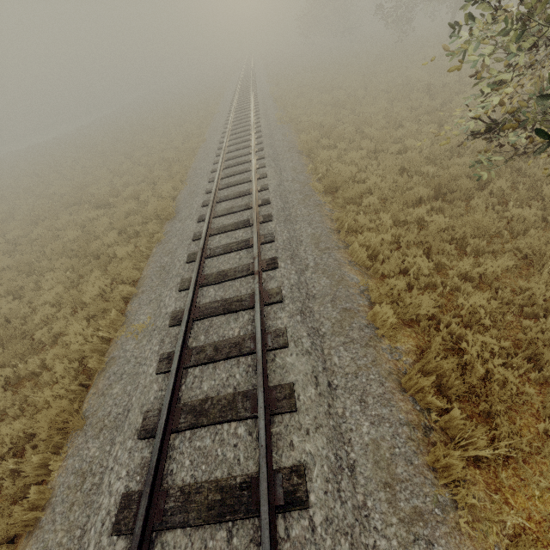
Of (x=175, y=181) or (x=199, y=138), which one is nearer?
(x=175, y=181)

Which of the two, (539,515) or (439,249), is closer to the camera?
(539,515)

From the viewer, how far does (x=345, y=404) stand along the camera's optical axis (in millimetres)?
4035

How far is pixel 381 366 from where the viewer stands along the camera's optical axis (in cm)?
436

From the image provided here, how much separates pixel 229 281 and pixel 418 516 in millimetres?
5036

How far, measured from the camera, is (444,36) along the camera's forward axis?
24828 mm

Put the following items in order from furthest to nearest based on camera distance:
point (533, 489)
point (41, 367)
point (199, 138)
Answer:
point (199, 138) → point (41, 367) → point (533, 489)

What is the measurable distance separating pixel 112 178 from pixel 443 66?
70.3ft

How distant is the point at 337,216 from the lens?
26.2 feet

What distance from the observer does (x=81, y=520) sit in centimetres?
378

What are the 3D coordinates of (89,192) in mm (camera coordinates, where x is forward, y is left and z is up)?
(15969, 10754, 4816)

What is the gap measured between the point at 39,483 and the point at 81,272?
20.4 ft

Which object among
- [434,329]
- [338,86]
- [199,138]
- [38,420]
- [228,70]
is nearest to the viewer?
[434,329]

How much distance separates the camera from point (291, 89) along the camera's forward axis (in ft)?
76.3

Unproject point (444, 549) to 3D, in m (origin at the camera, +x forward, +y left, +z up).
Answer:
(2.81, -1.73, -2.80)

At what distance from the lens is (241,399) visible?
4262mm

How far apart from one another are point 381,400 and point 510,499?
1724 millimetres

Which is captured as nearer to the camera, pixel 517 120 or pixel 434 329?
pixel 517 120

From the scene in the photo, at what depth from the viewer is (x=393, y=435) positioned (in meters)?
3.62

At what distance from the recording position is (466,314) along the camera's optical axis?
490 cm
